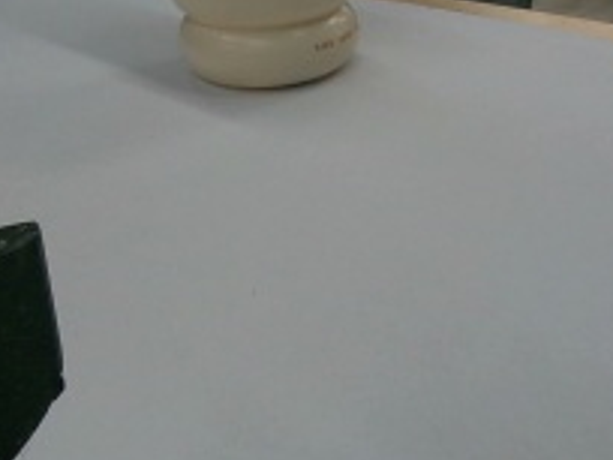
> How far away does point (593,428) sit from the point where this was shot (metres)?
Its depth is about 0.161 metres.
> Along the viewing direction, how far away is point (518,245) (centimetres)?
Roughly 22.9 centimetres from the viewpoint.
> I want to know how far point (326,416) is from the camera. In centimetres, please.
17.2 centimetres.
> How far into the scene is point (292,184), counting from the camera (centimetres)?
It's 27.4 centimetres away.
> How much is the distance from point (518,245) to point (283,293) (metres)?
It comes to 0.085 metres.
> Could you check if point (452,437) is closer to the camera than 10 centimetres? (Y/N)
N
